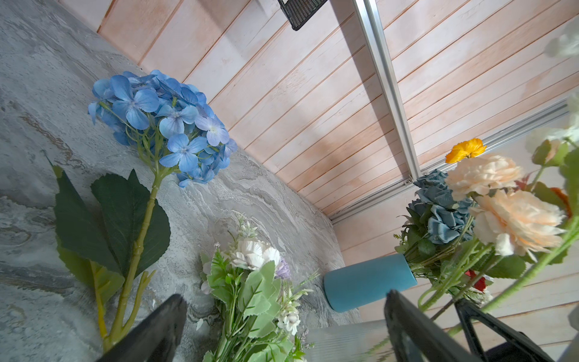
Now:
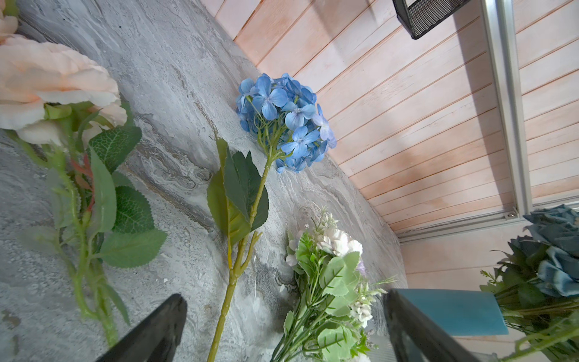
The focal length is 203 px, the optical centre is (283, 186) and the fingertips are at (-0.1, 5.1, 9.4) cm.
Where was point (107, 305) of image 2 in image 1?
out of view
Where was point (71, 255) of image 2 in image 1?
out of view
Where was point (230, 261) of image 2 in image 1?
[104, 326]
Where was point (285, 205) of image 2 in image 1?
[195, 224]
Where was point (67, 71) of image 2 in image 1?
out of view
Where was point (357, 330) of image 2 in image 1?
[286, 342]
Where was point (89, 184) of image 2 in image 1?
out of view
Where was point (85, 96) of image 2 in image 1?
out of view
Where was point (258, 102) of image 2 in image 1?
[121, 108]
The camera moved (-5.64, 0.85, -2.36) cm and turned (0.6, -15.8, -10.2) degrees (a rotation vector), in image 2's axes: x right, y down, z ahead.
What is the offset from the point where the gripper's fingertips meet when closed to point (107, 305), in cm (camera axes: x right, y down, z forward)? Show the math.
Same point in image 1: out of view, so can't triangulate
Estimated depth ~ 14.6 cm
Right of the camera ~ -12.7 cm
Down from the camera ~ 8.0 cm
Offset = (right, down, depth) - fingertips = (-12.7, 8.0, 14.6) - (-0.1, 5.1, 9.4) = (-12.6, 2.9, 5.2) cm
Between the fingers? no
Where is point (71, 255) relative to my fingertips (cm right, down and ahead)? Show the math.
Same point in image 1: out of view, so can't triangulate
Estimated depth ~ 13.8 cm
Right of the camera ~ -14.5 cm
Down from the camera ~ 4.4 cm
Offset = (right, down, depth) - fingertips = (-14.5, 4.4, 13.8) - (-0.1, 5.1, 9.4) = (-14.4, -0.7, 4.4) cm
Between the fingers? no
